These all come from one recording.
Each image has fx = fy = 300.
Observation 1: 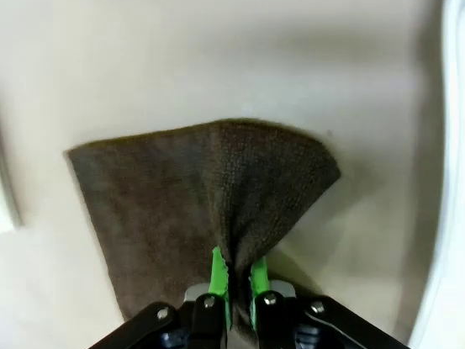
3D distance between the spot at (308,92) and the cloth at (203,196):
0.076 m
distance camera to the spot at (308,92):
0.135 m
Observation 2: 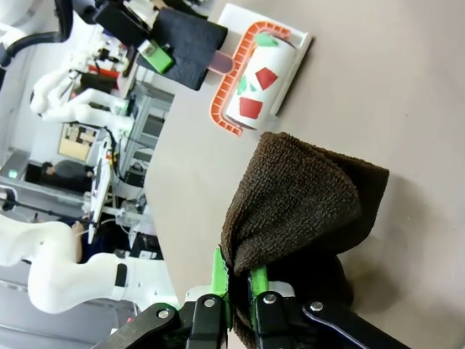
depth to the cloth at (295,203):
0.128 m
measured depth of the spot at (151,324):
0.088 m
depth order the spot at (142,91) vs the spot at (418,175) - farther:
The spot at (142,91)
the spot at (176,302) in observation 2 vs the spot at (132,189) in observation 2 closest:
The spot at (176,302) in observation 2
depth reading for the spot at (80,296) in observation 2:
0.563 m
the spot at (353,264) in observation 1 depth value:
0.155 m
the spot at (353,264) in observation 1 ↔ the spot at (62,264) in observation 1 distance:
0.223 m
